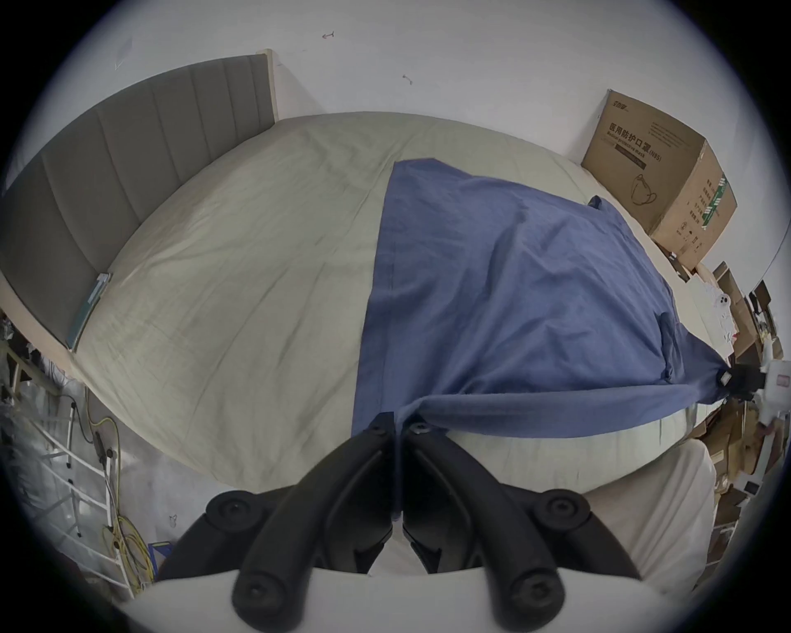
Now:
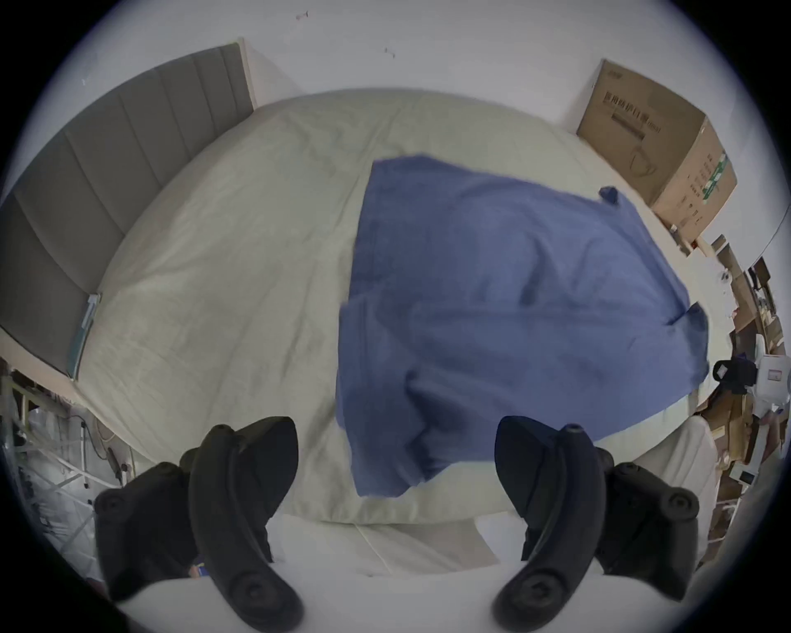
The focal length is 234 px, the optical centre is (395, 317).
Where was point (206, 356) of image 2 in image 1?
[210, 336]
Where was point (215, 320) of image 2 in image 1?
[223, 304]
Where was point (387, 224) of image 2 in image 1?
[392, 235]
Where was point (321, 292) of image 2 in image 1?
[327, 288]
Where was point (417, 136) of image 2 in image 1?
[426, 160]
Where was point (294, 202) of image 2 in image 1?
[308, 209]
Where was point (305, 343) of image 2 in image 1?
[306, 331]
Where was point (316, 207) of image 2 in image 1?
[328, 215]
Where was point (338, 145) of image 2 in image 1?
[353, 163]
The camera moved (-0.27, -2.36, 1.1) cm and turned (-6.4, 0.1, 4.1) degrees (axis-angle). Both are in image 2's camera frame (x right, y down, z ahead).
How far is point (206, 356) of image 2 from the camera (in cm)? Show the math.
Match in image 1: (210, 336)
Lens distortion: too large to triangulate
Estimated depth ≈ 16.1 cm
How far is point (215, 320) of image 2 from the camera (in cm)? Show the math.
Match in image 1: (223, 304)
Lens distortion: too large to triangulate
Estimated depth ≈ 17.7 cm
